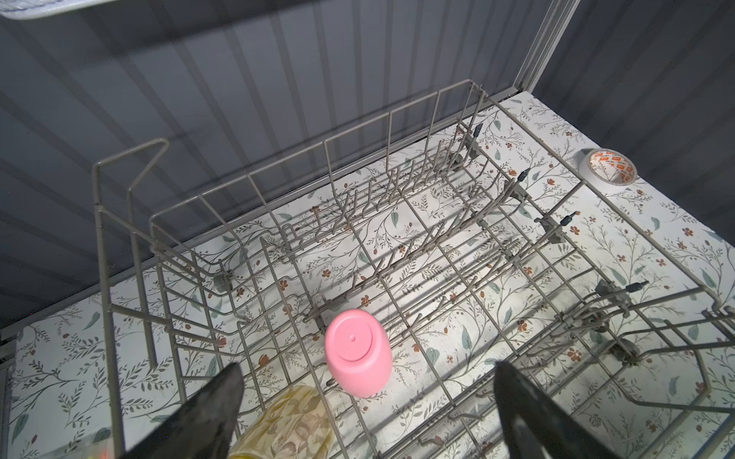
Measured left/right from the fingertips, the pink cup at (356, 340) sits 0.009 m to the left.
Only counting the approach direction, the pink cup at (356, 340) is forward of the fingertip plane by 0.122 m.
